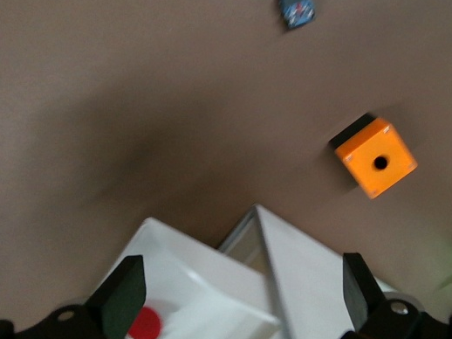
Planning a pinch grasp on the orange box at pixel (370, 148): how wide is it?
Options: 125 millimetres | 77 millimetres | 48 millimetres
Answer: 77 millimetres
